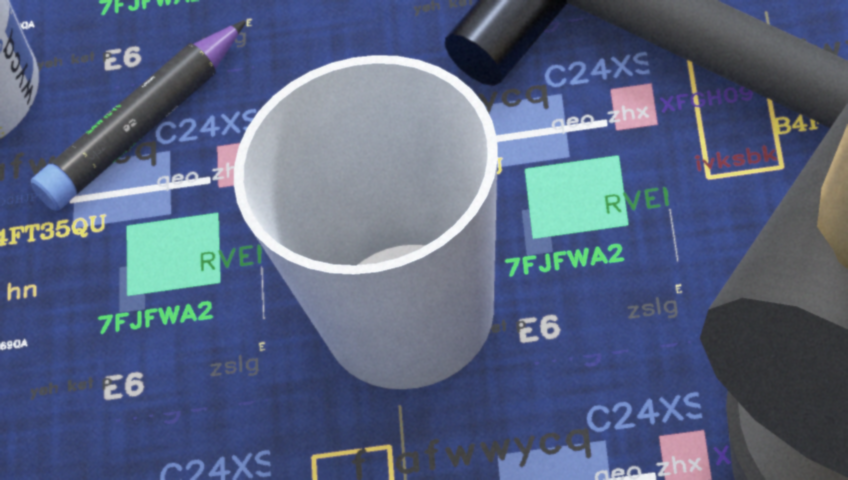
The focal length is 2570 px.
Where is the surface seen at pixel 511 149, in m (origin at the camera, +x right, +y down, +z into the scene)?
(0.033, -0.034, 0.956)

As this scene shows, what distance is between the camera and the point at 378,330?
859 millimetres

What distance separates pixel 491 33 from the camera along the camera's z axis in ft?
3.134

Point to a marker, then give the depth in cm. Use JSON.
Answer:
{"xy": [132, 119], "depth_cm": 97.2}

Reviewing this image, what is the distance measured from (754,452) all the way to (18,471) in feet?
0.862

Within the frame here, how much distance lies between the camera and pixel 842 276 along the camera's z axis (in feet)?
2.386

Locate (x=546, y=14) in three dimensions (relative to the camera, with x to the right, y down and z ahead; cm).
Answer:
(4.6, -8.5, 96.8)

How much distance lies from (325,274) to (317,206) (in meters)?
0.081

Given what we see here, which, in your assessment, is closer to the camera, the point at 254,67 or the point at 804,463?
the point at 804,463

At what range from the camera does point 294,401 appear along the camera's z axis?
908mm

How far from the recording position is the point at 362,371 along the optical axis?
0.899m

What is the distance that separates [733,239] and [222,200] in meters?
0.192

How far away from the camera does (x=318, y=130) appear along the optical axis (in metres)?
0.882

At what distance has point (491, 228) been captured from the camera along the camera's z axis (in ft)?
2.806

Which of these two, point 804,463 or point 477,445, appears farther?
point 477,445

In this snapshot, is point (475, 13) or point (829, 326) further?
point (475, 13)

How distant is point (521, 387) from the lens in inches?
35.34

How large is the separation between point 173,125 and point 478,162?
16.6 centimetres
